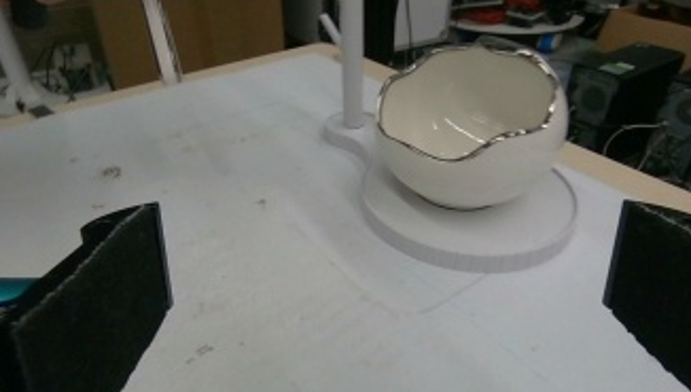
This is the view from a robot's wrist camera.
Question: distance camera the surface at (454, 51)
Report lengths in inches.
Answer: Approximately 14.4 in.

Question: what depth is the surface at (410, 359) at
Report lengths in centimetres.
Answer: Approximately 25.5 cm.

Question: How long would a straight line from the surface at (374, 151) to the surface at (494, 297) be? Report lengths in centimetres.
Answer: Approximately 17.8 cm.

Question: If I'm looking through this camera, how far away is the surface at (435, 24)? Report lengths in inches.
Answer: Approximately 84.8 in.

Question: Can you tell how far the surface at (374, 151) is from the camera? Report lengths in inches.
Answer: Approximately 16.5 in.

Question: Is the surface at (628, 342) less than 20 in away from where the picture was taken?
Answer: Yes.

